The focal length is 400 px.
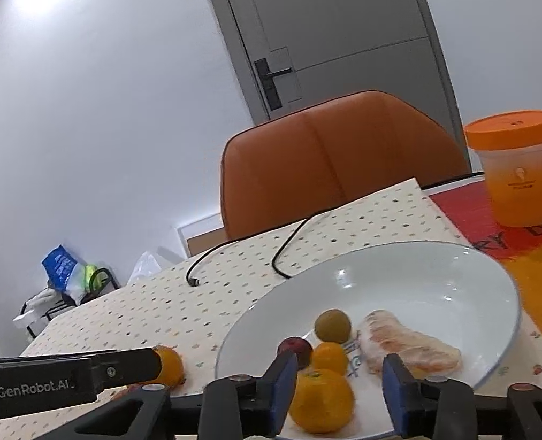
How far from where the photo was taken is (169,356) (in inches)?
12.63

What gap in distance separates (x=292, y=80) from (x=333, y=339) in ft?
5.090

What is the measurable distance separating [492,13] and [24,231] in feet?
7.973

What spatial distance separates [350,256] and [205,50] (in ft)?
5.210

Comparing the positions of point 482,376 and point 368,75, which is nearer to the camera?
point 482,376

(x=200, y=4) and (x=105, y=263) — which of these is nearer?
(x=200, y=4)

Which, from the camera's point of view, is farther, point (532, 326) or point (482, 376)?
point (532, 326)

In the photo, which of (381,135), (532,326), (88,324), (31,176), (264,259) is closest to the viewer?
(532,326)

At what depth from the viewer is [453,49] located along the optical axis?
1417 mm

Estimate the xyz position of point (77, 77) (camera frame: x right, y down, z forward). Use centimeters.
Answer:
(-97.6, -72.0, 173.5)

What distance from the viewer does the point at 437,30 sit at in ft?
4.948

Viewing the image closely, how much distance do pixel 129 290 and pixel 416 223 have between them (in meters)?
0.462

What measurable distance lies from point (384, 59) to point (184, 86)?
88.6 cm

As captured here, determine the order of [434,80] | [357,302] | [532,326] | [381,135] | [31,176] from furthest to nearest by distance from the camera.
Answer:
[31,176]
[434,80]
[381,135]
[357,302]
[532,326]

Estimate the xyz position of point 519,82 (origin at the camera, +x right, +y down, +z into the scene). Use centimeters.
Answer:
(73.2, -45.0, 99.8)

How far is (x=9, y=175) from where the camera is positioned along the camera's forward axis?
191.6 cm

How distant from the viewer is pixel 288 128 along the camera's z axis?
0.770m

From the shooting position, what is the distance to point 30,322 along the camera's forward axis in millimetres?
1882

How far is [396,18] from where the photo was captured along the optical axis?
153.5cm

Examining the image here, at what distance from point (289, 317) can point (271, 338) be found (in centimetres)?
2.7

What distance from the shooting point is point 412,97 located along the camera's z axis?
5.356 feet

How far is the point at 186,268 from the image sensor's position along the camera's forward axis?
0.614 metres

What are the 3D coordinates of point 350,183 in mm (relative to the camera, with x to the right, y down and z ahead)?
(153, -72, 764)
